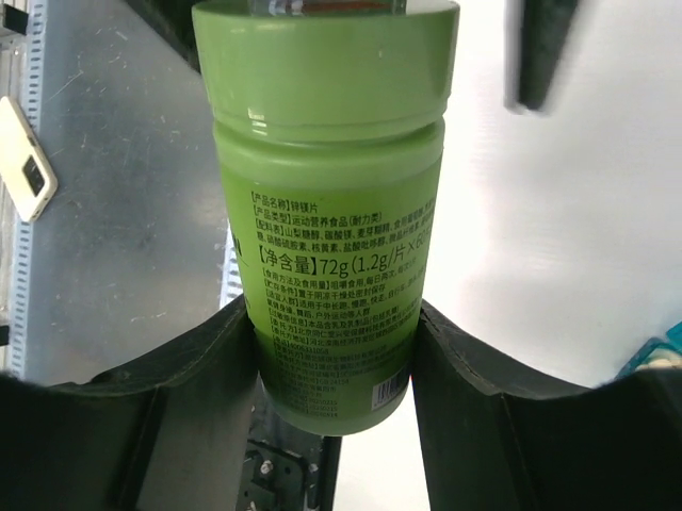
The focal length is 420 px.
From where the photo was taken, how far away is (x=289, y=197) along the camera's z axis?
0.249ft

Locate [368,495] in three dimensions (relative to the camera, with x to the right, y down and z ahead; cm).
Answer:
(2.1, 19.7, 33.9)

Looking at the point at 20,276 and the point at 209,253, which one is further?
the point at 20,276

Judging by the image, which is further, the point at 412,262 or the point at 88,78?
the point at 88,78

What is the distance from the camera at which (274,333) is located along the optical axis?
0.335 ft

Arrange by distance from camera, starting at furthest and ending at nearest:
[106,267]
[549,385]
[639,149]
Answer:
1. [106,267]
2. [639,149]
3. [549,385]

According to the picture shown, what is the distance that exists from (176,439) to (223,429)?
1.13 inches

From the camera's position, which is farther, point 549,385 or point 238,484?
point 238,484

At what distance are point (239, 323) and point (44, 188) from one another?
1.782ft

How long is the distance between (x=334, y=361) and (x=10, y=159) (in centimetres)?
65.5

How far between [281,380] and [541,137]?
24.8 cm

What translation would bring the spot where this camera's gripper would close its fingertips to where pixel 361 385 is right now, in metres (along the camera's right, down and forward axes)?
(0.008, 0.016, -0.041)

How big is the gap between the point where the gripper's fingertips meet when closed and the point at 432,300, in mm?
178

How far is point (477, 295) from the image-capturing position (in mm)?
297

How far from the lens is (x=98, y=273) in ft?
1.605

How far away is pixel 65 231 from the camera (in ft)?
1.699

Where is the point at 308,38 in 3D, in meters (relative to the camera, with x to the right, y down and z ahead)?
(-0.005, -0.032, 0.061)

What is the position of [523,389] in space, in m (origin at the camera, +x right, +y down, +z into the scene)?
(0.030, 0.022, 0.069)

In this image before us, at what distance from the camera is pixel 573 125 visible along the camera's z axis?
26.8 centimetres

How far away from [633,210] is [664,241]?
0.025 m

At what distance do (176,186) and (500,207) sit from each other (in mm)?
315

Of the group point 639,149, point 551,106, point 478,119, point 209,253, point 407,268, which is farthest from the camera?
point 209,253

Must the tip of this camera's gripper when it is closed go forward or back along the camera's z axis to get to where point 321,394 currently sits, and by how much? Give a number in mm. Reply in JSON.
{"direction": "back", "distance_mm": 40}

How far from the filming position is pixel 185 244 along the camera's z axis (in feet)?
1.388

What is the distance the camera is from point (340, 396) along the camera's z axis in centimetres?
10.9

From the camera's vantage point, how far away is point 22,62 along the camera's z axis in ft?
1.822

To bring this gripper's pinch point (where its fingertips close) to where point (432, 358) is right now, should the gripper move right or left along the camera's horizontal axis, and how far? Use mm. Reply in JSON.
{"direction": "right", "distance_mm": 26}
